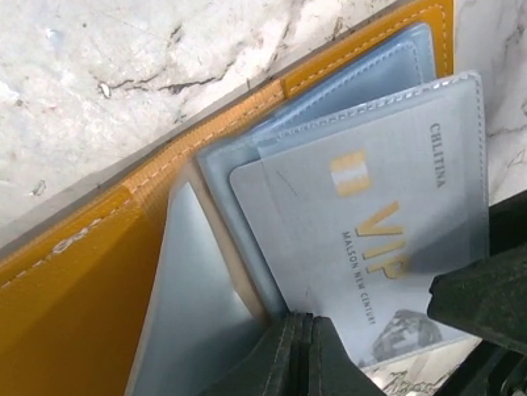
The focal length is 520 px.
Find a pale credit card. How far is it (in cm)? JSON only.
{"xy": [363, 203], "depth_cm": 12.7}
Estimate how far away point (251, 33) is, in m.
0.113
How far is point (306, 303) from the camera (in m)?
0.147
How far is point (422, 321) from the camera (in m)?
0.161
